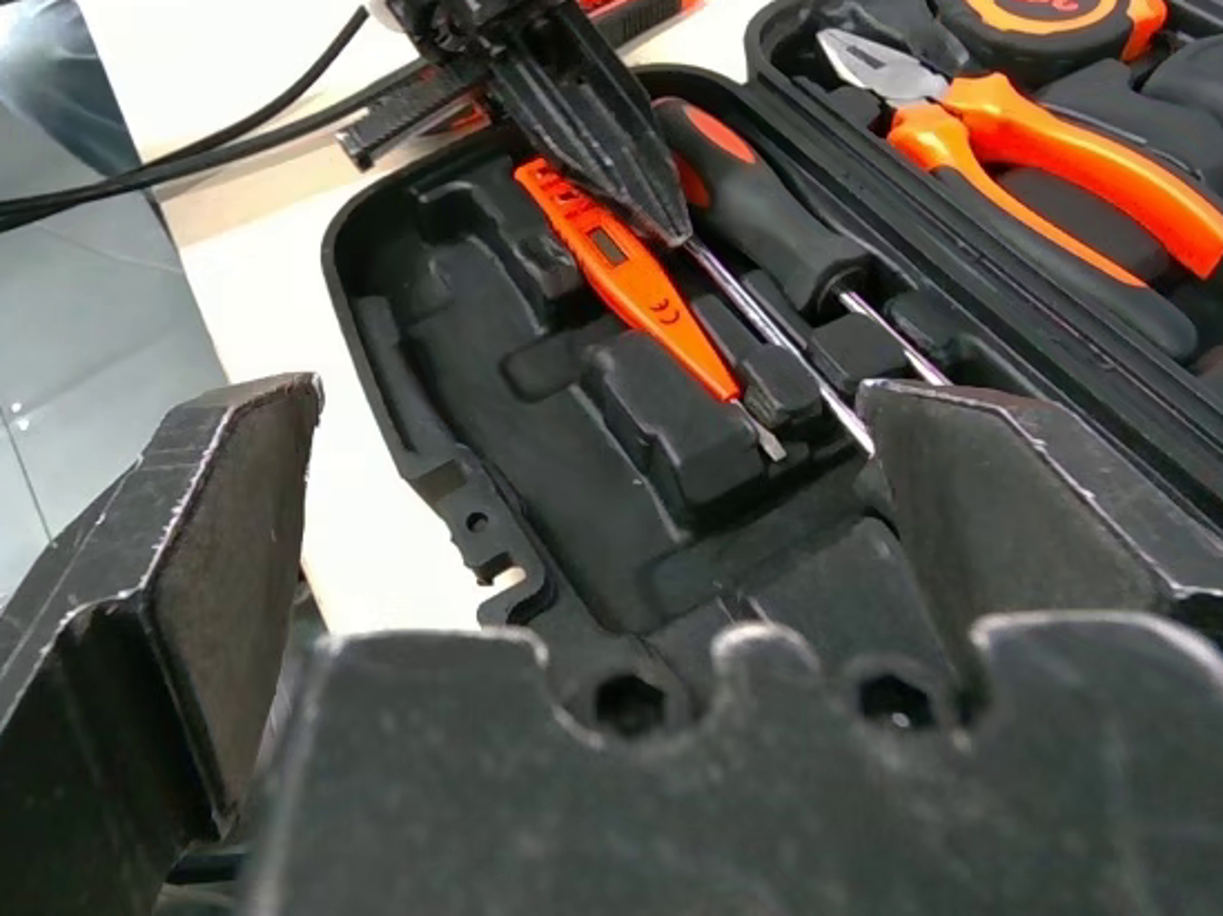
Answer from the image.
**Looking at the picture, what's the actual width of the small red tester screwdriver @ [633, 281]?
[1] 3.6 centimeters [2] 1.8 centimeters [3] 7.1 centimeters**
[2]

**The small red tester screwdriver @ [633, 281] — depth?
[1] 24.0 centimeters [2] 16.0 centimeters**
[1]

